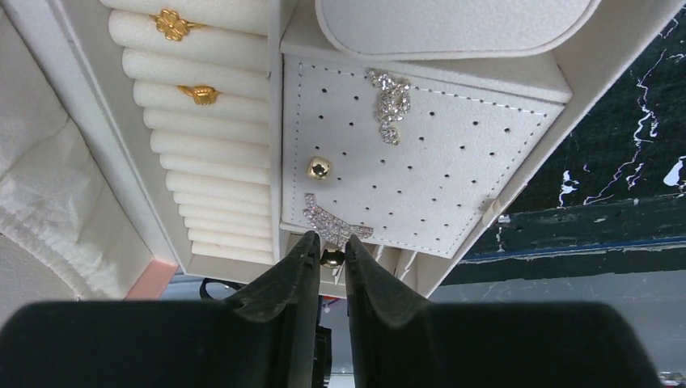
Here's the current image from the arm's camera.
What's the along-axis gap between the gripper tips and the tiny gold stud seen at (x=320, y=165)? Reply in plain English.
The remaining forward travel before the fingers are even with the tiny gold stud seen at (x=320, y=165) is 2.8 centimeters.

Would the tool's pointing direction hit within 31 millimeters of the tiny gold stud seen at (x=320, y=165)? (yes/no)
Yes

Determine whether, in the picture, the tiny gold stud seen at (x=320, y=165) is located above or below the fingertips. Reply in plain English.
In the picture, the tiny gold stud seen at (x=320, y=165) is above the fingertips.

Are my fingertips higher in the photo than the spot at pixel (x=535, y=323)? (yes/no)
Yes.

